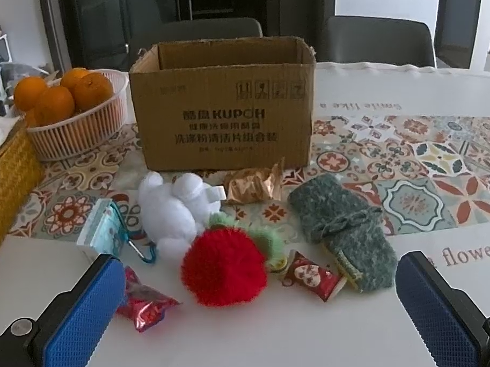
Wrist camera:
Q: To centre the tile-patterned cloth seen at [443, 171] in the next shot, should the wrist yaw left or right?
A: Right
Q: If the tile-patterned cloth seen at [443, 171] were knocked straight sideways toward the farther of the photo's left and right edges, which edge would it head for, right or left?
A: Left
